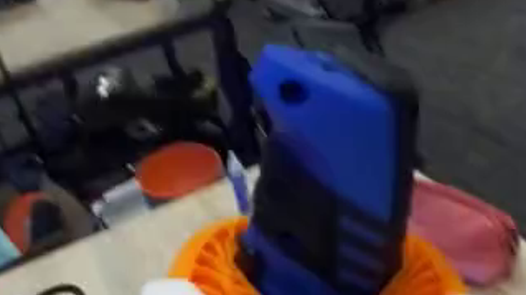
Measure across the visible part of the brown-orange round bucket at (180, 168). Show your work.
Actual span: about 14.5 cm
Edges: (140, 186), (215, 152)
Span in pixels = sqrt((215 - 140)^2 + (186 - 152)^2) = 82 px
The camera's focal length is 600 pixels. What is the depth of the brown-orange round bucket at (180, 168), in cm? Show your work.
Distance from the camera = focal length * actual span / span in pixels = 600 * 14.5 / 82 = 106.1 cm
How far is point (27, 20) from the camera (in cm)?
234.5
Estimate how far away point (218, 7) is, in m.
2.20
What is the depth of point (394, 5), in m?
3.96
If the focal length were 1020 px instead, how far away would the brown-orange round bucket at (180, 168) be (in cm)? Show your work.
Distance from the camera = focal length * actual span / span in pixels = 1020 * 14.5 / 82 = 180.4 cm
